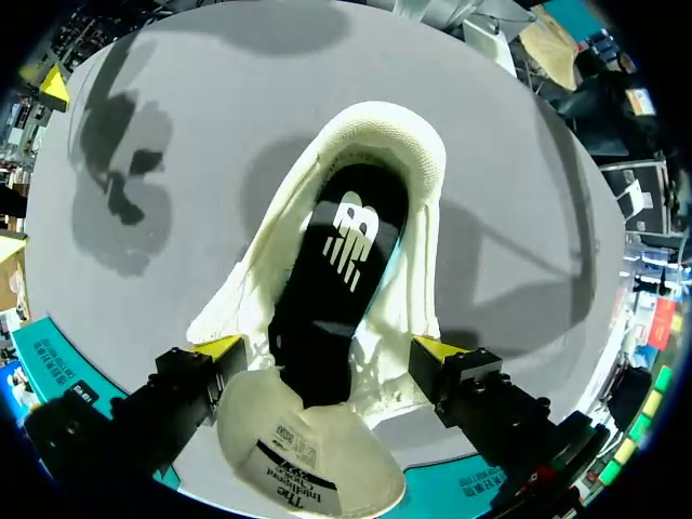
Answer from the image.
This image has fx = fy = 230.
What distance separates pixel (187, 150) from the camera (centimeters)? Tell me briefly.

Depth: 16.7 centimeters.

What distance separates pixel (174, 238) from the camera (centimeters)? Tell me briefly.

Depth: 17.6 centimeters.

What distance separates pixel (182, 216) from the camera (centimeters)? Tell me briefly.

Depth: 17.4 centimeters.

